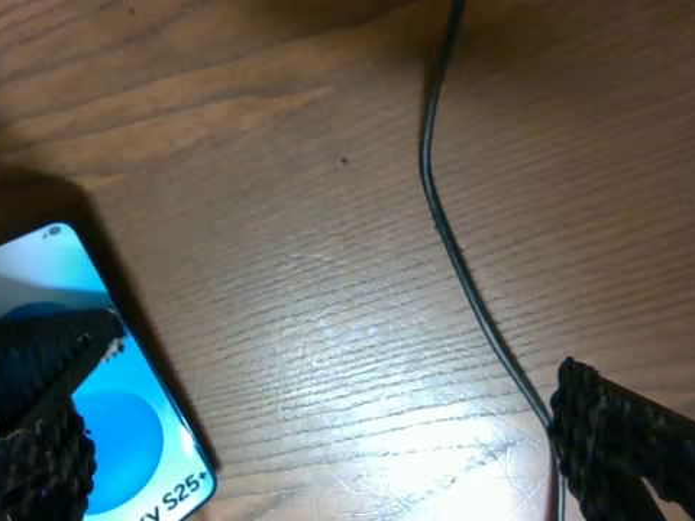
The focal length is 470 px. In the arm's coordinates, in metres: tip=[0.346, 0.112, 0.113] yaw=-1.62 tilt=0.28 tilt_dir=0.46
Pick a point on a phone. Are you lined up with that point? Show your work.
Phone: at (29, 277)
Where the gripper would land: (343, 287)
Error right in the image ≈ -0.136 m
Error up in the image ≈ 0.005 m
Image right, in the arm's axes = (cos(yaw), sin(yaw)) = (cos(-1.62), sin(-1.62)) = (-0.049, -0.999)
Image up, in the arm's axes = (-sin(yaw), cos(yaw)) = (0.999, -0.049)
Move = error right × image right + error up × image up = -0.136 × (-0.049, -0.999) + 0.005 × (0.999, -0.049) = (0.012, 0.136) m
Target = tip + move = (0.346, 0.112) + (0.012, 0.136) = (0.358, 0.248) m
Distance to move = √(0.012² + 0.136²) = 0.137 m
Lined up (within 0.02 m)? 0.137 ≥ 0.02, so no
